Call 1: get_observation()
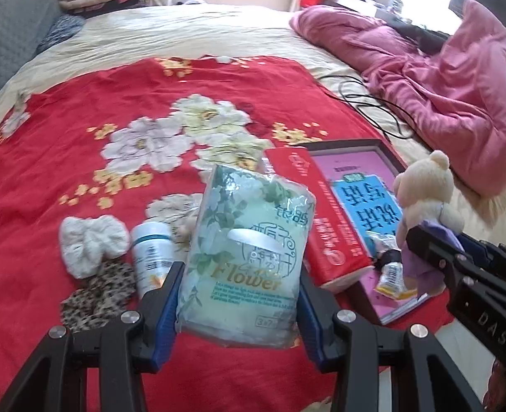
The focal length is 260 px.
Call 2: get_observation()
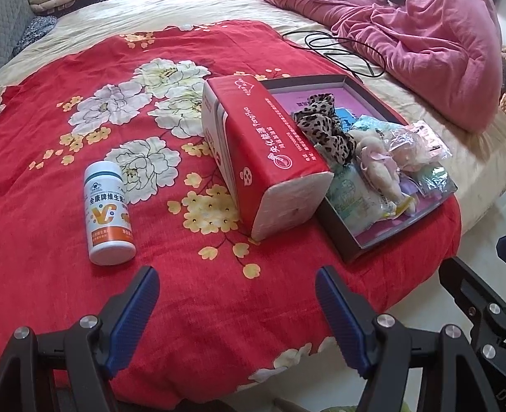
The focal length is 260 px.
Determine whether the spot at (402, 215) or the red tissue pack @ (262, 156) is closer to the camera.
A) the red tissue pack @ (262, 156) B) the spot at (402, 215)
A
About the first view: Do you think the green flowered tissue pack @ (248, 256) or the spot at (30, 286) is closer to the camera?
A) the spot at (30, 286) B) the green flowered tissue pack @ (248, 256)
B
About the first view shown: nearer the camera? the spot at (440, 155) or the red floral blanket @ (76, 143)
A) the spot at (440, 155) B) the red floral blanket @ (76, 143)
A
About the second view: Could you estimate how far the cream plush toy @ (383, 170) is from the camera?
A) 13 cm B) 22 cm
B
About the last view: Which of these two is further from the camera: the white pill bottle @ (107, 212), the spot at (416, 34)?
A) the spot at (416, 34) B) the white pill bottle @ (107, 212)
A
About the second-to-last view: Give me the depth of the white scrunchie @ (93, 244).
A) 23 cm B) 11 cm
A
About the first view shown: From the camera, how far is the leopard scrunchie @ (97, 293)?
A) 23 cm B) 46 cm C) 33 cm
A
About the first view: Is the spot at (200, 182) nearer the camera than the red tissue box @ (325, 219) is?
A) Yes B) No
B
